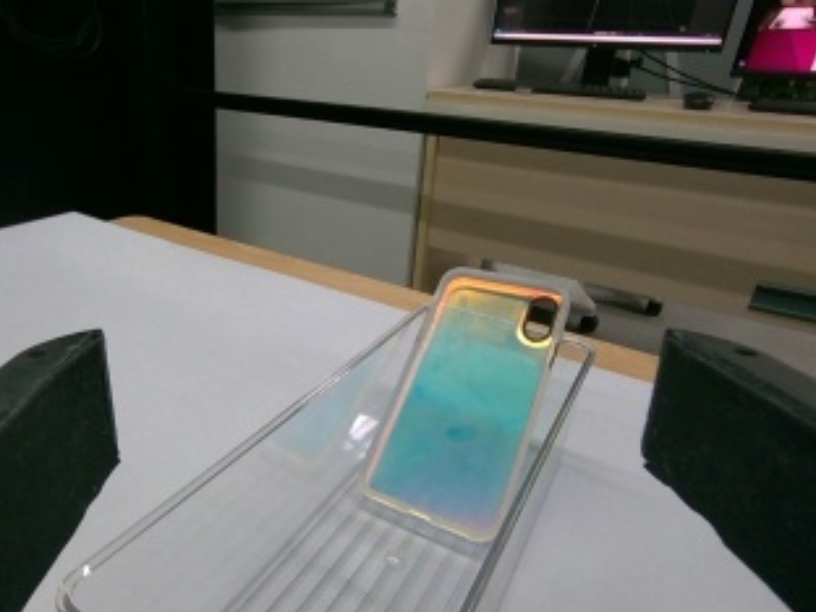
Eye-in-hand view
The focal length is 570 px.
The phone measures seven centimetres across.
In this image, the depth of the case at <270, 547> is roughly twenty-five centimetres.
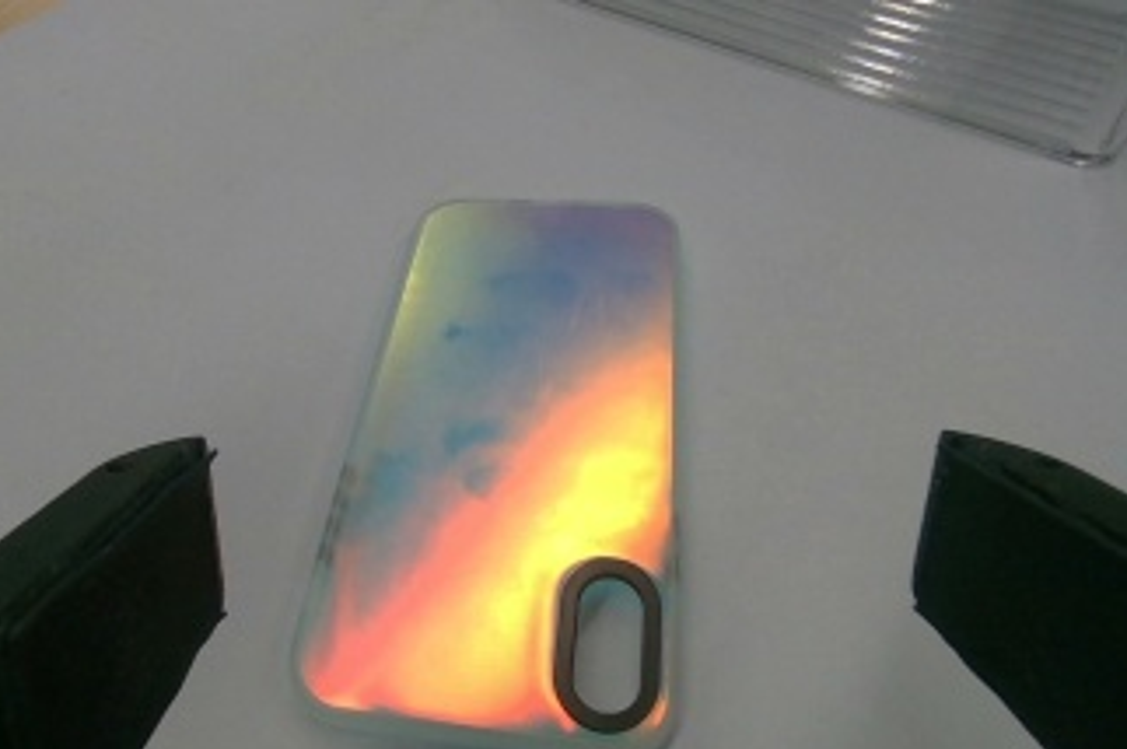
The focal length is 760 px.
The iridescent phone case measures eight centimetres across.
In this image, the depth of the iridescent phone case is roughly seventeen centimetres.
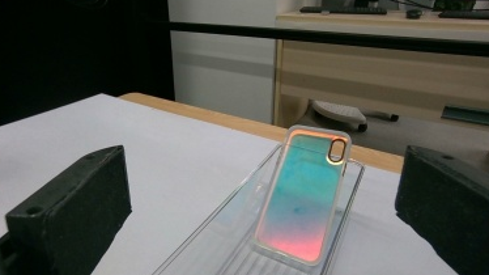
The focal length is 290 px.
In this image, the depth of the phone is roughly thirty-two centimetres.
